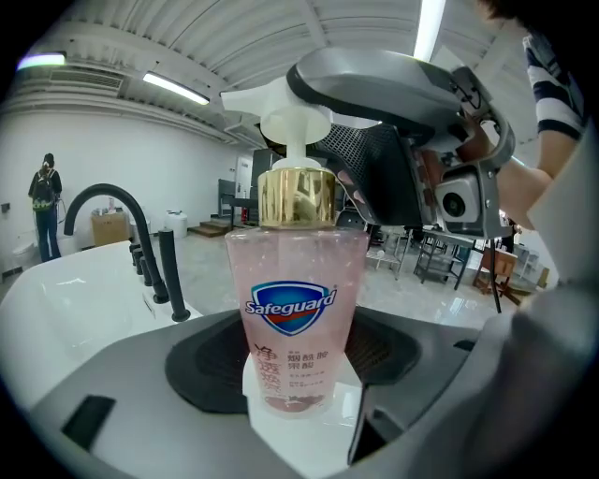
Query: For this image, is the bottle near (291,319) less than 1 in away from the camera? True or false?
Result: False
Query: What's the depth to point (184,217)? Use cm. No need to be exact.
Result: Approx. 238 cm
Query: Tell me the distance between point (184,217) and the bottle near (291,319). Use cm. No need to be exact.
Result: Approx. 327 cm
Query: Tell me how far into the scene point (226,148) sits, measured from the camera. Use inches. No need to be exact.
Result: Approx. 132 in
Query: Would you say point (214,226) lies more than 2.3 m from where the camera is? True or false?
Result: True
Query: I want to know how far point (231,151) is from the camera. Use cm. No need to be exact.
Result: Approx. 352 cm
